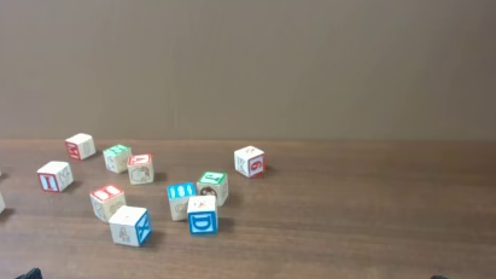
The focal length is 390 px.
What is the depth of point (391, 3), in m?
0.525
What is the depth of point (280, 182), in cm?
50.7
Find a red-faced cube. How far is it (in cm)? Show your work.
Pixel: (108, 198)
Edge pixels: (94, 213), (118, 188)
Span in pixels = sqrt((118 - 94)^2 + (213 - 188)^2) = 35 px
Physical span: about 3.8 cm
Depth = focal length * physical span / span in pixels = 390 * 3.8 / 35 = 42.3 cm
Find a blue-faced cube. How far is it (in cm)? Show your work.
Pixel: (129, 222)
Edge pixels: (110, 225), (150, 225)
Span in pixels = 150 - 110 = 40 px
Physical span: about 4.0 cm
Depth = focal length * physical span / span in pixels = 390 * 4.0 / 40 = 39.0 cm
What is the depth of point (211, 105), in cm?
63.0
